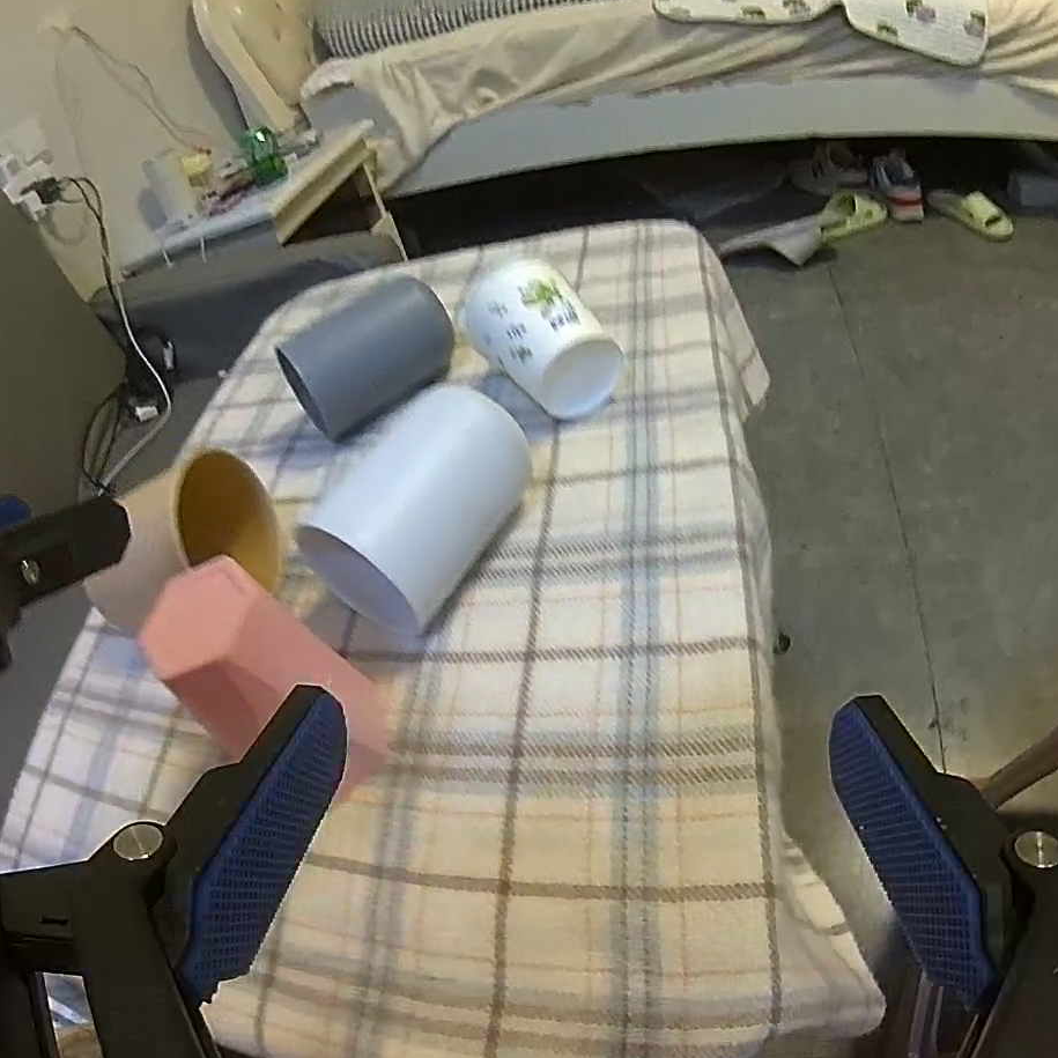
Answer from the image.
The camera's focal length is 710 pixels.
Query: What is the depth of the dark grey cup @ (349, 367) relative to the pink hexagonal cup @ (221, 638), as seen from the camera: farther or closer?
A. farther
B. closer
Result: A.
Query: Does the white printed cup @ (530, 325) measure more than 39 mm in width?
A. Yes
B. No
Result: A.
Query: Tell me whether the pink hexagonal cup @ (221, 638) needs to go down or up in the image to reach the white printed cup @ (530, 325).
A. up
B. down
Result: A.
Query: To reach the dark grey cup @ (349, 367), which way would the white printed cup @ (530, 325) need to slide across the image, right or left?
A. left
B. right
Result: A.
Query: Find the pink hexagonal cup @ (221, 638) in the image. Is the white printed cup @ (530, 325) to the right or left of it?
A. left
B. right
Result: B.
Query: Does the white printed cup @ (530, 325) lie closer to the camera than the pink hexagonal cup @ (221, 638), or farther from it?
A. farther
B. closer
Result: A.
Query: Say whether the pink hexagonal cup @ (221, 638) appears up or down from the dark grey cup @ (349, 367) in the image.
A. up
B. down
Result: B.
